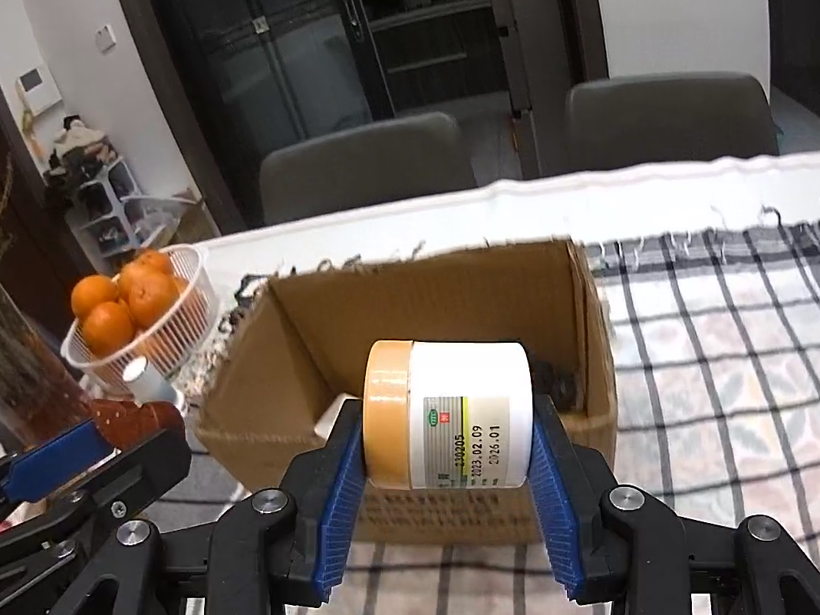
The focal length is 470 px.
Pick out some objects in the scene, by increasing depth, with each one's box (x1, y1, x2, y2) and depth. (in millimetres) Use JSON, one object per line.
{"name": "cardboard box", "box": [196, 240, 617, 544], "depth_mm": 379}
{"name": "orange fruit", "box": [81, 301, 136, 358], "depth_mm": 459}
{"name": "orange fruit", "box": [126, 271, 179, 329], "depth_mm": 487}
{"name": "orange fruit", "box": [117, 259, 160, 301], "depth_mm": 520}
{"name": "white plastic basket", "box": [62, 245, 218, 396], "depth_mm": 539}
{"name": "orange fruit", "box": [70, 275, 118, 321], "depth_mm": 546}
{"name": "gray chair", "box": [566, 73, 778, 170], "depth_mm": 676}
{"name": "gray chair", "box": [260, 113, 476, 224], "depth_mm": 712}

